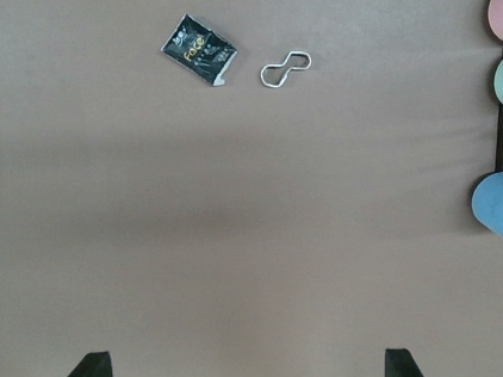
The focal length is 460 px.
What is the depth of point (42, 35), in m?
0.577
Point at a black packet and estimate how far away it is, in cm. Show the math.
Location: (194, 45)
Edges: (173, 32), (227, 68)
Span in the image = sqrt((227 - 173)^2 + (68 - 32)^2) = 65 px
Actual span ≈ 7.7 cm
Distance = focal length * actual span / span in the image = 460 * 7.7 / 65 = 54.5 cm
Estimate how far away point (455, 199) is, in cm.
62.6
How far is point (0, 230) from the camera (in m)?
0.647
